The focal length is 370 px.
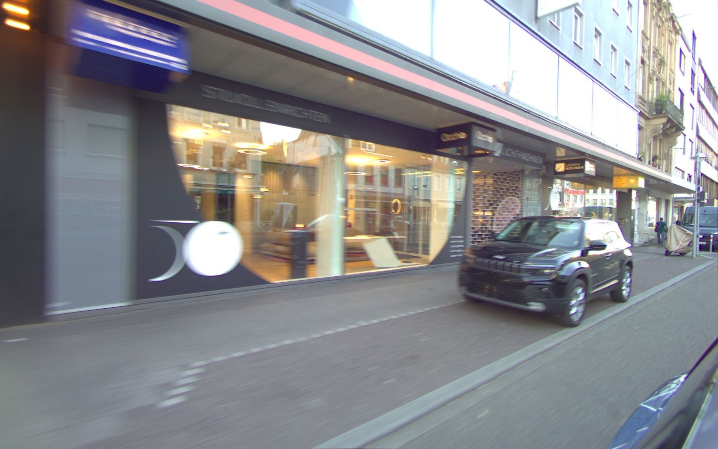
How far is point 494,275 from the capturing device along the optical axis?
556 centimetres

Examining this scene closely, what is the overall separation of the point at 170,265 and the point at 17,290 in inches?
66.3

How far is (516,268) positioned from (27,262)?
628 centimetres

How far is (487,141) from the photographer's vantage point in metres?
8.36

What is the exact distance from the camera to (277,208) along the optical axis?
12531 millimetres

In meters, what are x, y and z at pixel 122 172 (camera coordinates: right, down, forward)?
(-3.18, -0.63, 5.09)

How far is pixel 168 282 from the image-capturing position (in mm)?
5462

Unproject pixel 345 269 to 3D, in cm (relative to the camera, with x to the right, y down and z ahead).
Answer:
(-22, 117, 927)

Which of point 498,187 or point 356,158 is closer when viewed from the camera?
point 356,158

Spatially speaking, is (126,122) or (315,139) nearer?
(126,122)

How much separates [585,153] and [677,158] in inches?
962

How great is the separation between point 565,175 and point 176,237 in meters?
14.6

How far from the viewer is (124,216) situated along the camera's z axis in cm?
511

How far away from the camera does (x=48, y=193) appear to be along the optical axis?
4.57 m

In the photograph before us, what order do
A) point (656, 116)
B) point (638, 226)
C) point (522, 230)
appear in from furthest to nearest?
1. point (656, 116)
2. point (638, 226)
3. point (522, 230)

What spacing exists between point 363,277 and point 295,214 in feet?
18.1

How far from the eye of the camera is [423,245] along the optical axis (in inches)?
490

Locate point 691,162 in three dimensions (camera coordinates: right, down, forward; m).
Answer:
(30.57, -4.99, 33.65)

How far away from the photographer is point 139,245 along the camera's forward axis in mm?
5234

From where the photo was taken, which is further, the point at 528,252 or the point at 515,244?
the point at 515,244

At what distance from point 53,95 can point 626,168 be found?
68.7ft

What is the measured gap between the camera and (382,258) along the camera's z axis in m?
9.64

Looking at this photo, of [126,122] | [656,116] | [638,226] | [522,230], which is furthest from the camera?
[656,116]
